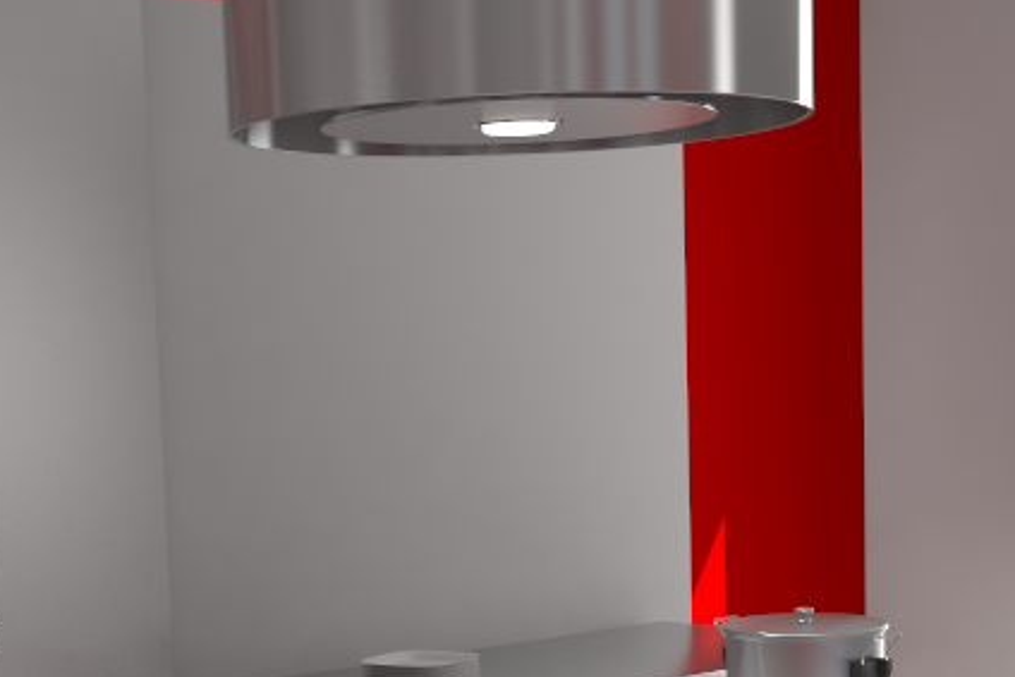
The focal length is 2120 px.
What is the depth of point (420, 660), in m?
4.585
